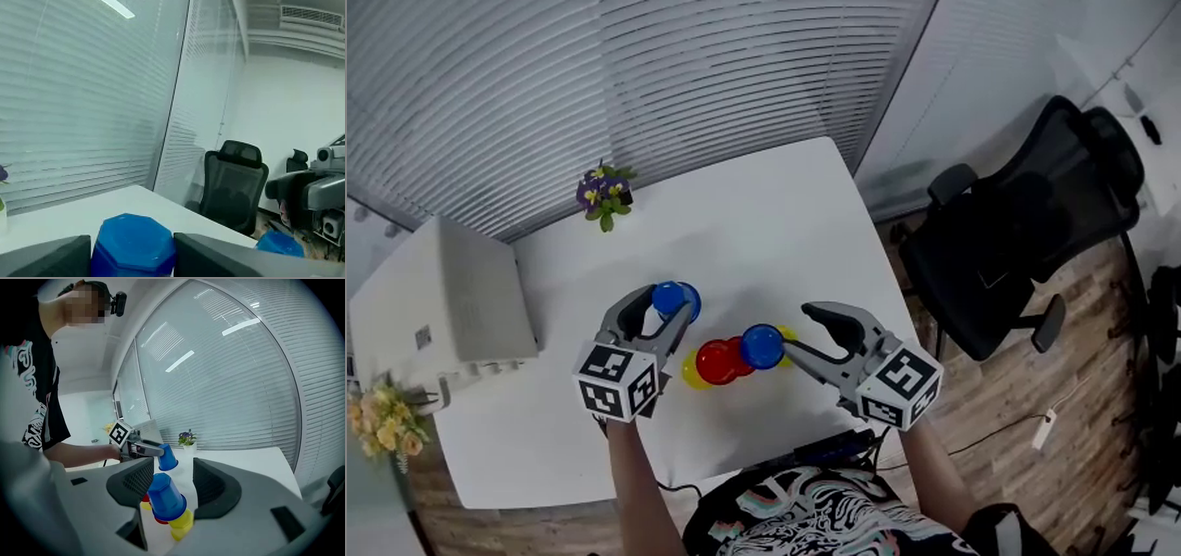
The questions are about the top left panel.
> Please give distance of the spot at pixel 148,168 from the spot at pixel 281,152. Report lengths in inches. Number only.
98.1
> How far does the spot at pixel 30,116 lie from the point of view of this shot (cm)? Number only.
25.2
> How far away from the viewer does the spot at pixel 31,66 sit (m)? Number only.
0.234
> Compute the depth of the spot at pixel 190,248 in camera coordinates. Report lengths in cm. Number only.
7.5
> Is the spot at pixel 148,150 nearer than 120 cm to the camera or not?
Yes.
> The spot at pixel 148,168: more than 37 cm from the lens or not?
Yes.
